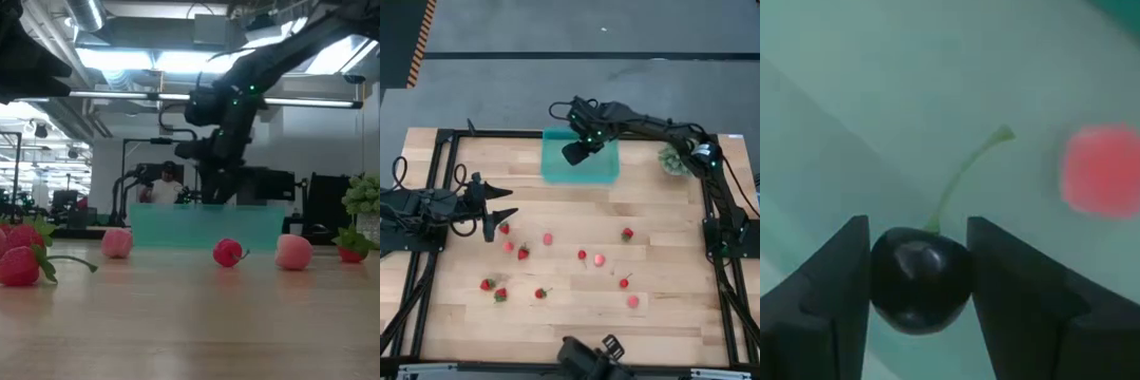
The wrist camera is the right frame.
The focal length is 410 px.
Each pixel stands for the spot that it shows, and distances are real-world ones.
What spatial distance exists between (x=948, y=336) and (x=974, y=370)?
0.061 feet

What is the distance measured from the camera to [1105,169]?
0.169 meters

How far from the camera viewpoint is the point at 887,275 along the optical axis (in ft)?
0.302

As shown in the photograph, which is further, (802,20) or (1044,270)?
(802,20)

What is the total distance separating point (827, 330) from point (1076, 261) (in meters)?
0.135

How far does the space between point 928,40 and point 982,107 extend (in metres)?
0.034

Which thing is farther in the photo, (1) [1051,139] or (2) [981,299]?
(1) [1051,139]

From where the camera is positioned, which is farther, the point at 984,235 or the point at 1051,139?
the point at 1051,139

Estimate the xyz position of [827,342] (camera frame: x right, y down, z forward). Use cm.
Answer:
(-1.8, 2.3, 5.9)

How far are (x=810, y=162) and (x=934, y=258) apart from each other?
0.099 metres

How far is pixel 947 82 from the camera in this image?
0.165 m

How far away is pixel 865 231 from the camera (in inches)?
3.77

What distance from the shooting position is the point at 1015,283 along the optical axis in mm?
76

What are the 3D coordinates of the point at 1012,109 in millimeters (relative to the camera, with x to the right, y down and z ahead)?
(24, -32, 166)

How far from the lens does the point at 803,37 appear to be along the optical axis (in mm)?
162

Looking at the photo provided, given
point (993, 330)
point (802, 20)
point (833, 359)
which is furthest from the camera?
point (802, 20)

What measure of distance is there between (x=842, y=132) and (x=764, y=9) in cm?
6.2

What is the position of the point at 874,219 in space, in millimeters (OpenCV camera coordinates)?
(-33, 13, 173)

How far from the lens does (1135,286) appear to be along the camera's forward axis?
17.6cm

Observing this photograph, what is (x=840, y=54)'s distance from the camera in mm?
163

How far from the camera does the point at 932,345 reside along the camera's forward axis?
0.593ft

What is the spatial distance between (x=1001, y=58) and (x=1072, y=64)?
27mm

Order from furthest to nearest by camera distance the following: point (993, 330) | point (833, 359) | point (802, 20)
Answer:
point (802, 20) → point (993, 330) → point (833, 359)
